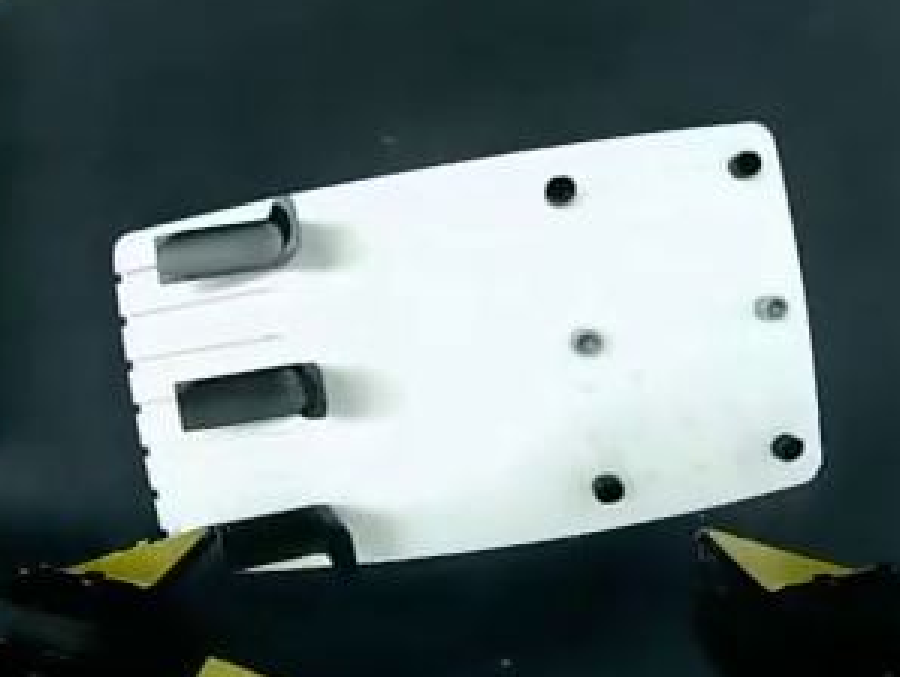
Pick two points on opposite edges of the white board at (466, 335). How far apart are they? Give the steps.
Physical size: about 15.9 cm
Endpoints: (439, 166), (501, 545)
Apparent size = sqrt((501 - 439)^2 + (545 - 166)^2) = 384 px
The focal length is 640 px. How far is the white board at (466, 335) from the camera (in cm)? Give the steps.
Depth = focal length * physical size / apparent size = 640 * 15.9 / 384 = 26.5 cm
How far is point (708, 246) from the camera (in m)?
0.25
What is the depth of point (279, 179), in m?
0.27
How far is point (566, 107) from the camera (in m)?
0.26
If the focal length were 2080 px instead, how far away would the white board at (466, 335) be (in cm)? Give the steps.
Depth = focal length * physical size / apparent size = 2080 * 15.9 / 384 = 86.1 cm
